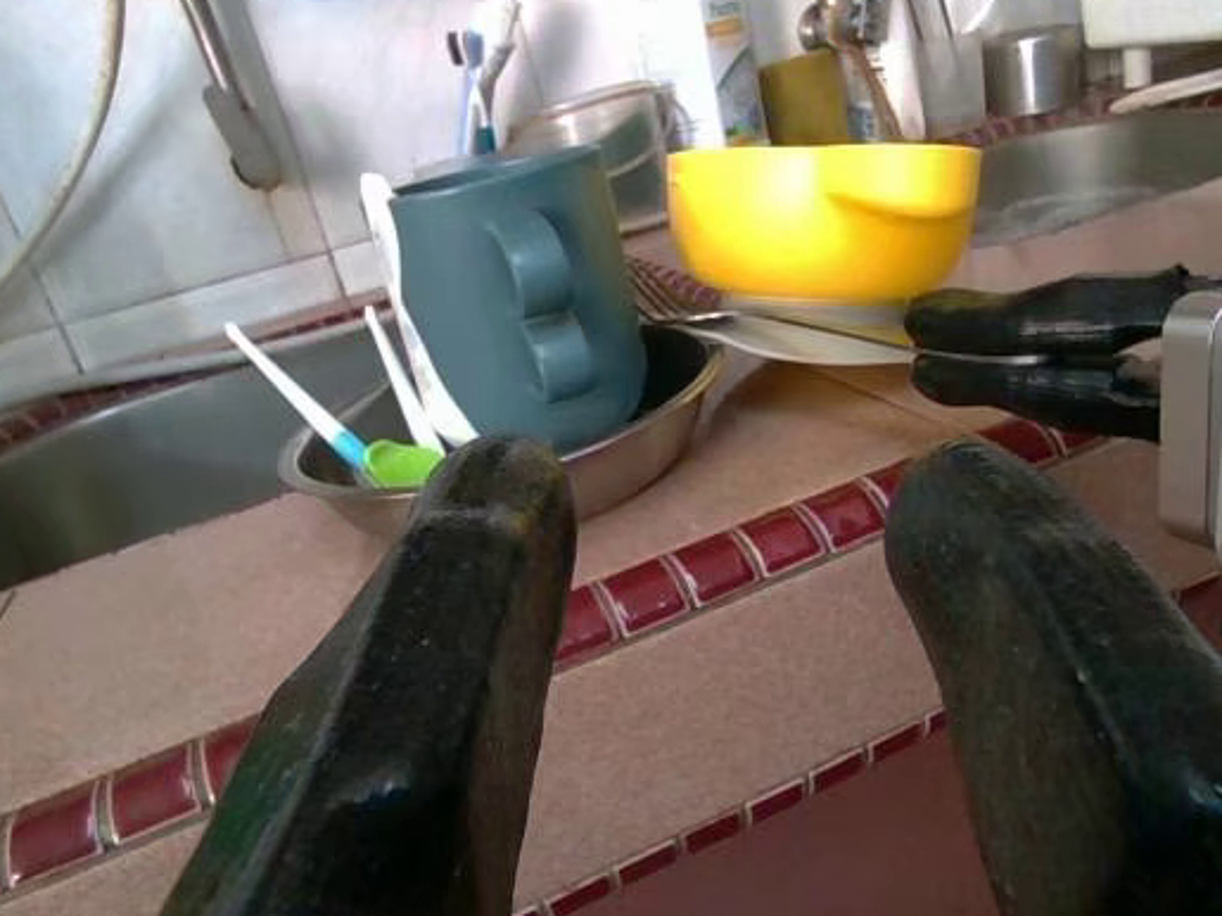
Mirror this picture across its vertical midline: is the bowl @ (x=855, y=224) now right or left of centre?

left

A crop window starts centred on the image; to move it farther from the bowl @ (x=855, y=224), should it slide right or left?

left

